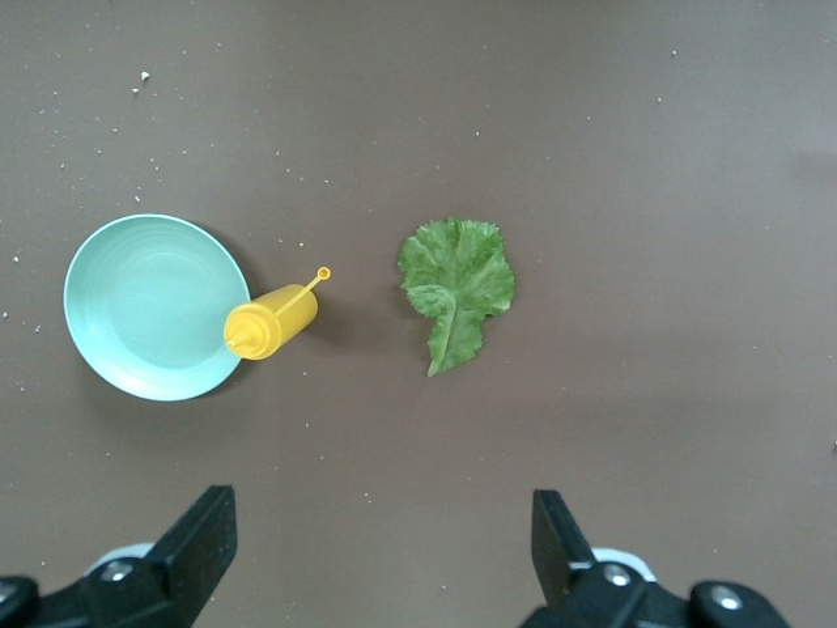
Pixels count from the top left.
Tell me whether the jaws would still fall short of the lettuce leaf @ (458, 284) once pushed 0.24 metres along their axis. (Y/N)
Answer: Y
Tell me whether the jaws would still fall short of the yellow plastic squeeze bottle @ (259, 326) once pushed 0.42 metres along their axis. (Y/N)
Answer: N
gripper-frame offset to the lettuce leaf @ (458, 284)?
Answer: right 0.052 metres, up 0.050 metres and forward 0.375 metres
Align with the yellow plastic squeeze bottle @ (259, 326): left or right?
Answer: left
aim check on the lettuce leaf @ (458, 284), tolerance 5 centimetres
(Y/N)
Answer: N
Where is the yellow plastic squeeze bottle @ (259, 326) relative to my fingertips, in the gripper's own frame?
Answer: left 0.114 metres, up 0.025 metres and forward 0.238 metres
